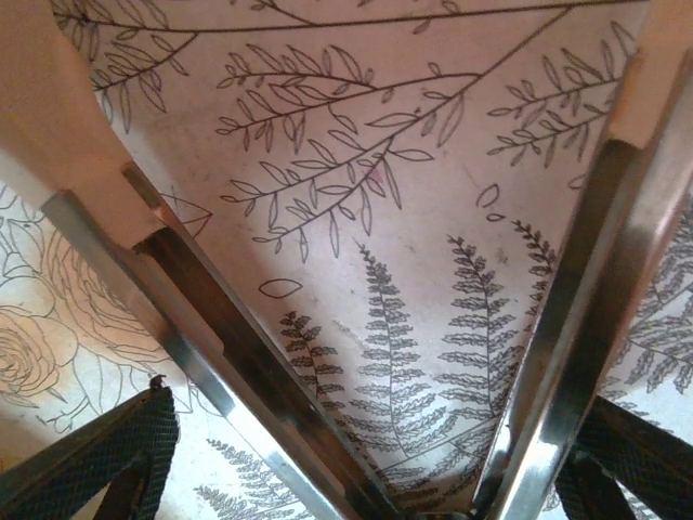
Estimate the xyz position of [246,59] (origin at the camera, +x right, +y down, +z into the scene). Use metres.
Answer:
(-0.018, -0.036, 0.074)

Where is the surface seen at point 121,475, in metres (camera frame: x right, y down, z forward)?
(-0.045, 0.042, 0.083)

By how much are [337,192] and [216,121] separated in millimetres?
26

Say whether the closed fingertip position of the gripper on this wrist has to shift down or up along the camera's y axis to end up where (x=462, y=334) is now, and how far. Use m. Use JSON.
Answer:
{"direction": "up", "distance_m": 0.017}

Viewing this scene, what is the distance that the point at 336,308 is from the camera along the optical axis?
0.299ft

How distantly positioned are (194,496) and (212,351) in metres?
0.066

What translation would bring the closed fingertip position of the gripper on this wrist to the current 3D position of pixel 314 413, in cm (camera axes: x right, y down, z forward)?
(-1.0, 0.2, 0.1)

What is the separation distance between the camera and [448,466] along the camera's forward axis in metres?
0.105

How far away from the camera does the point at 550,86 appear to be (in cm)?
7.1

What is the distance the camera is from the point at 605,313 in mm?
71

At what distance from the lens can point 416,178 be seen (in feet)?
0.260

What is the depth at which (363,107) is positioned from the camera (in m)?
0.075

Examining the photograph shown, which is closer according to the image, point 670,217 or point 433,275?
point 670,217

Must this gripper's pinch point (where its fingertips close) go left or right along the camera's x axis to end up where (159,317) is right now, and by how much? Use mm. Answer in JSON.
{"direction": "left", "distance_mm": 35}

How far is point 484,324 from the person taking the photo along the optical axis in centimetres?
8.9

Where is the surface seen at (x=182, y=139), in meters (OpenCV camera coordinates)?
(-0.032, -0.024, 0.080)

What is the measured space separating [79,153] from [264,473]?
89 millimetres

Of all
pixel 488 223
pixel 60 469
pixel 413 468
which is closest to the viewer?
pixel 60 469

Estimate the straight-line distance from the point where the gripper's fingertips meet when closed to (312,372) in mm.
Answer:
13

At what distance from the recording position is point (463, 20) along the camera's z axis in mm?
69

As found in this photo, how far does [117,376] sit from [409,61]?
3.86 inches

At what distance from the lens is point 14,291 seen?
0.319ft

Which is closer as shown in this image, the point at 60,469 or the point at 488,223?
the point at 60,469

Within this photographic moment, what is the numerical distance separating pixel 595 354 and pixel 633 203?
0.088ft

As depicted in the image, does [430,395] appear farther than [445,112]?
Yes

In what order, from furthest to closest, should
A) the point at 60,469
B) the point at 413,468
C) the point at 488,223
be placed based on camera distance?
1. the point at 413,468
2. the point at 488,223
3. the point at 60,469
